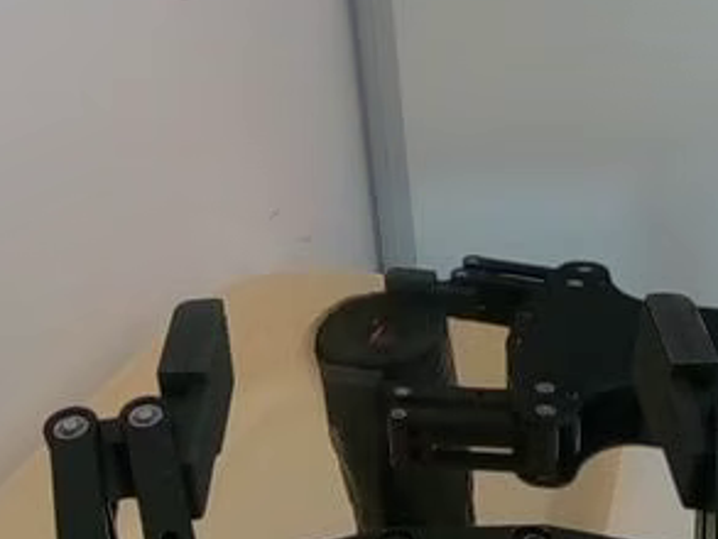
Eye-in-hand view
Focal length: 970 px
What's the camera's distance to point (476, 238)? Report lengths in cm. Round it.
86 centimeters
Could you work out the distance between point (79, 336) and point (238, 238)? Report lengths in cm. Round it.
17 centimeters
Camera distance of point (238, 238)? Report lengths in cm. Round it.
69 centimeters
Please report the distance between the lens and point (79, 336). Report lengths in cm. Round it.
54 centimeters
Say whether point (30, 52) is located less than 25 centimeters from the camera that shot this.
no
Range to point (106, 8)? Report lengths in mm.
523 millimeters
